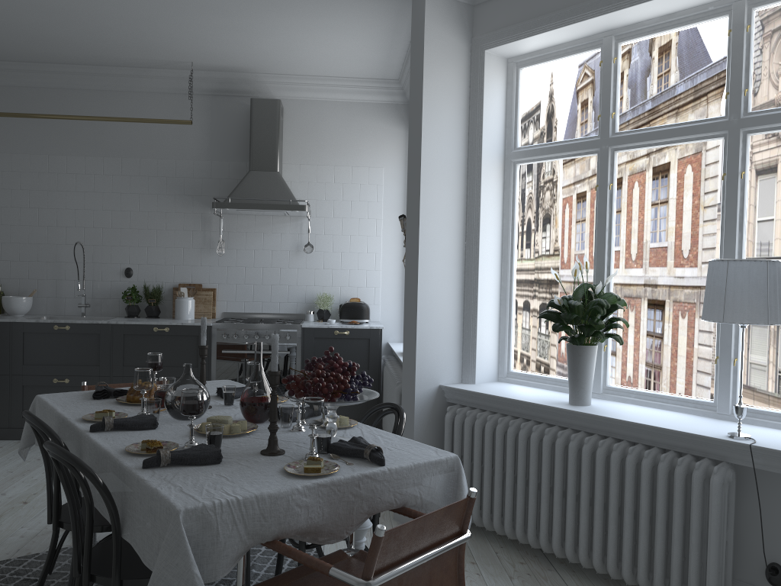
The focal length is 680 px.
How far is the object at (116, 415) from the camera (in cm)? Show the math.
Edge pixels: (81, 418), (128, 414)
Physical size ≈ 20.1 cm
Apparent size = √((128 − 81)² + (418 − 414)²) = 47 px
Distance = focal length × physical size ÷ apparent size = 680 × 20.1 ÷ 47 = 290.8 cm
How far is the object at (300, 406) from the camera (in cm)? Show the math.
Edge pixels: (297, 394), (298, 431)
Physical size ≈ 15.5 cm
Apparent size = √((298 − 297)² + (431 − 394)²) = 37 px
Distance = focal length × physical size ÷ apparent size = 680 × 15.5 ÷ 37 = 284.9 cm
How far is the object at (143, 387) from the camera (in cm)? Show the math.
Edge pixels: (143, 367), (143, 413)
Physical size ≈ 20.2 cm
Apparent size = 413 − 367 = 46 px
Distance = focal length × physical size ÷ apparent size = 680 × 20.2 ÷ 46 = 298.6 cm
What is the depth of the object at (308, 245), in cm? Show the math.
Edge pixels: (309, 220), (309, 253)
Physical size ≈ 32.3 cm
Apparent size = 253 − 220 = 33 px
Distance = focal length × physical size ÷ apparent size = 680 × 32.3 ÷ 33 = 665.6 cm
